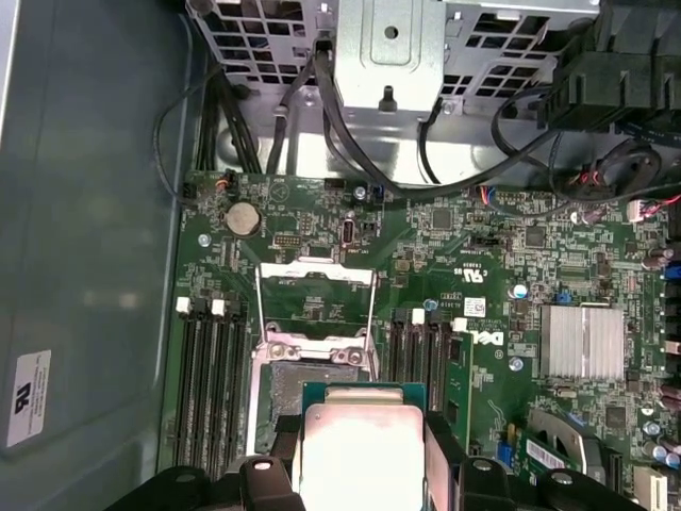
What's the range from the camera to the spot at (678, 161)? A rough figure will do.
The camera is 25 cm from the spot at (678, 161).
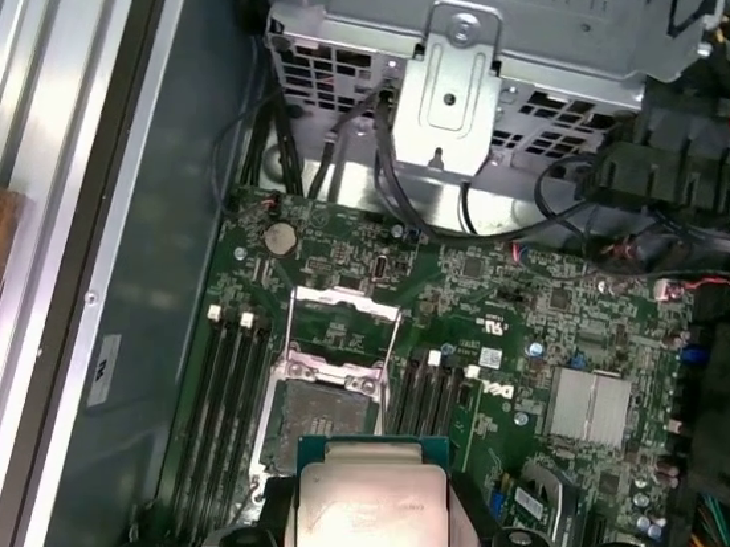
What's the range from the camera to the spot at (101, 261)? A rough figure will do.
The camera is 18 cm from the spot at (101, 261).
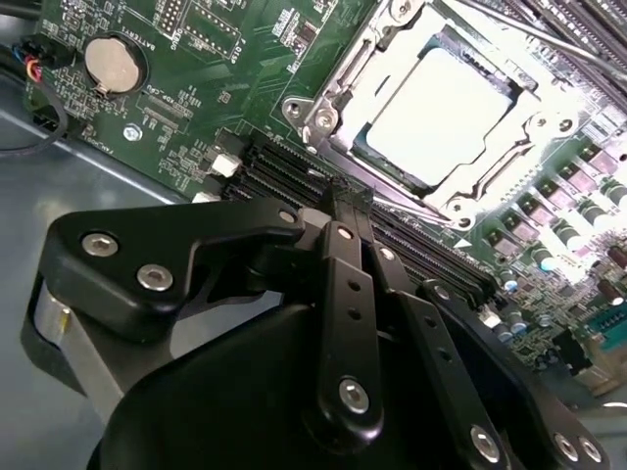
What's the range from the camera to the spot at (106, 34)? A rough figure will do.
The camera is 14 cm from the spot at (106, 34).
